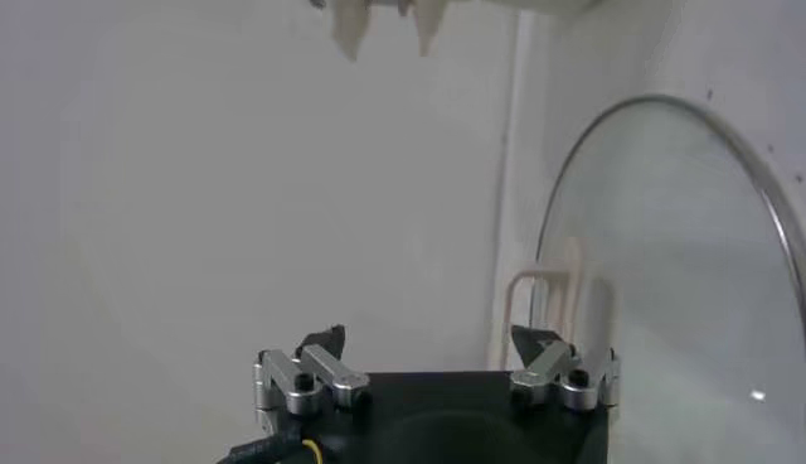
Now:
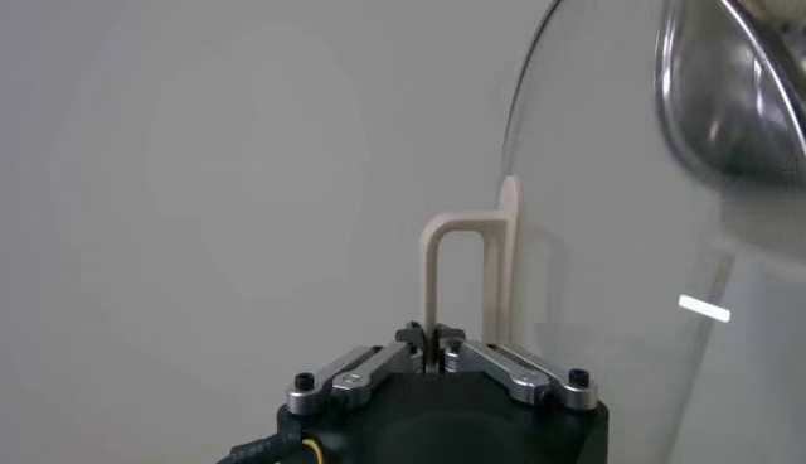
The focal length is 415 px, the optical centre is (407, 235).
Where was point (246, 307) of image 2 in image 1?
[97, 251]
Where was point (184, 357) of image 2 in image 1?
[44, 308]
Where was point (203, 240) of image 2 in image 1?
[52, 192]
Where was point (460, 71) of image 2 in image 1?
[256, 23]
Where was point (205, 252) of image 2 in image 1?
[55, 204]
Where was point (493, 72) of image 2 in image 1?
[284, 22]
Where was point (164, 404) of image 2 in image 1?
[27, 358]
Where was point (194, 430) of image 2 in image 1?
[59, 381]
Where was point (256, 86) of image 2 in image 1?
[85, 49]
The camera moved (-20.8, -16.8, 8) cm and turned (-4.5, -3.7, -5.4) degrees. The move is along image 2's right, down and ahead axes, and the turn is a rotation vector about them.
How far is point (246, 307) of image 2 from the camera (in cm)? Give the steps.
Same point in image 1: (97, 251)
Lens distortion: small
Corrected for the turn = (97, 251) rotated by (4.5, 3.7, 5.4) degrees = (137, 192)
Shift in y = 192 - 307 = -115 px
Pixels from centre = 192 - 235 = -43 px
Depth = (focal length * move down - pixels from centre * move ahead) / shift = (415 * (-16.8) - (-43) * 8) / (-115) = (-6972 - (-344)) / (-115) = -6628 / (-115) = 57.6 cm
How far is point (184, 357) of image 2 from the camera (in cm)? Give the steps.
Same point in image 1: (44, 308)
Lens distortion: small
Corrected for the turn = (44, 308) rotated by (4.5, 3.7, 5.4) degrees = (88, 241)
Shift in y = 241 - 357 = -116 px
Pixels from centre = 241 - 235 = 6 px
Depth = (focal length * move down - pixels from centre * move ahead) / shift = (415 * (-16.8) - 6 * 8) / (-116) = (-6972 - 48) / (-116) = -7020 / (-116) = 60.5 cm
